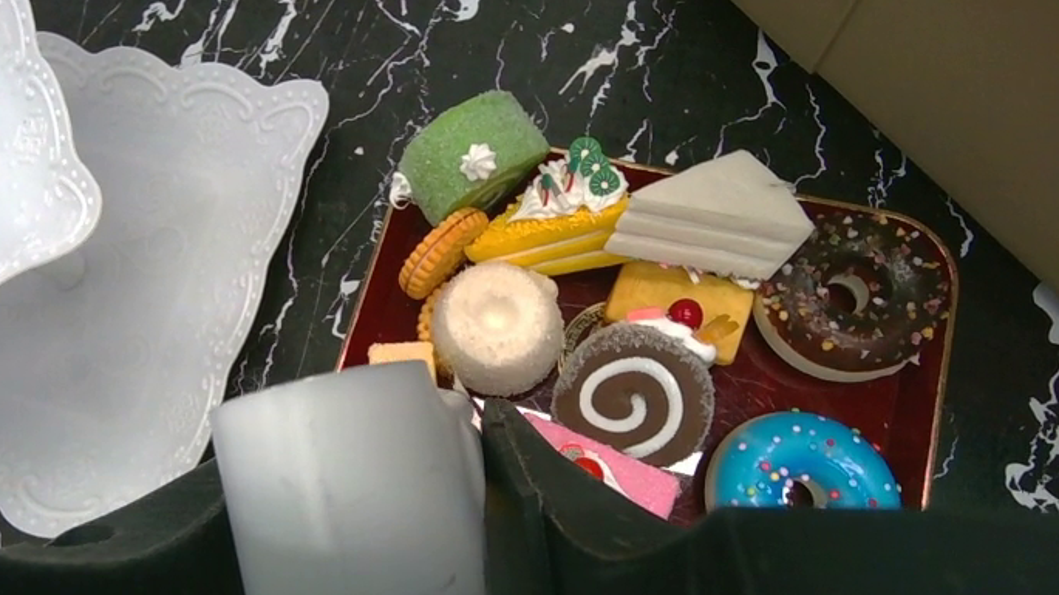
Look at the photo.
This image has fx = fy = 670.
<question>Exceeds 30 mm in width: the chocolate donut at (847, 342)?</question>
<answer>yep</answer>
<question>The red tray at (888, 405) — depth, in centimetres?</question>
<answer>27 cm</answer>
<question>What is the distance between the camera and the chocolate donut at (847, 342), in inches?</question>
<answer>10 in</answer>
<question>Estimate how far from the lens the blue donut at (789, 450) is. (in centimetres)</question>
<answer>25 cm</answer>
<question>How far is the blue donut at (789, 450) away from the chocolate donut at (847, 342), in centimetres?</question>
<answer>5 cm</answer>
